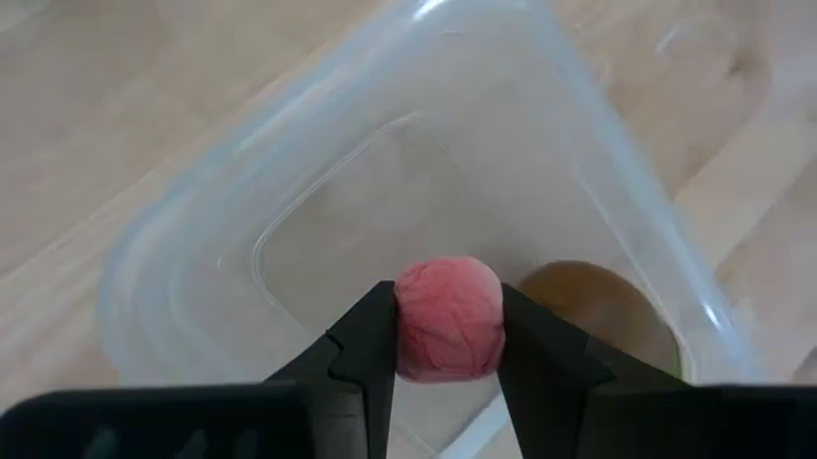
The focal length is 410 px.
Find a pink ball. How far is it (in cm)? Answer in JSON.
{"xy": [447, 288], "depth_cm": 9.1}
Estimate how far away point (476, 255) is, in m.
0.158
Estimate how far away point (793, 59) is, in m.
0.206
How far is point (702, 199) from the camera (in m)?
0.195
